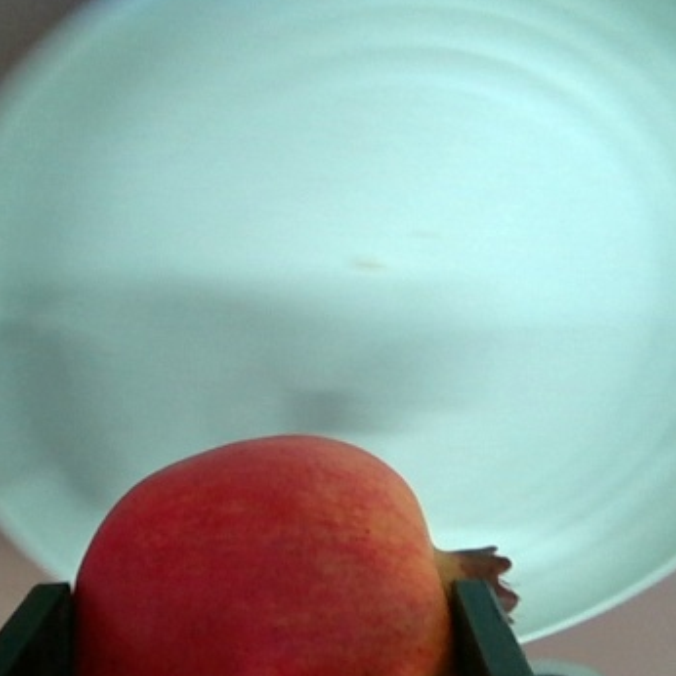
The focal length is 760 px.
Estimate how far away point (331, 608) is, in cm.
12.5
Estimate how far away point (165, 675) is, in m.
0.124
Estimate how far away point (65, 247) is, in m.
0.177
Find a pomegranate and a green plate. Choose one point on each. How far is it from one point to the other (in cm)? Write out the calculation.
Pomegranate: at (262, 632), depth ≈ 12.3 cm
Green plate: at (454, 184), depth ≈ 17.7 cm
Gap in the image plane ≈ 9.3 cm
Depth gap = 17.7 - 12.3 = 5.4 cm
Total distance = √(gap in the image plane² + depth gap²) = √(9.3² + 5.4²) = 10.8 cm
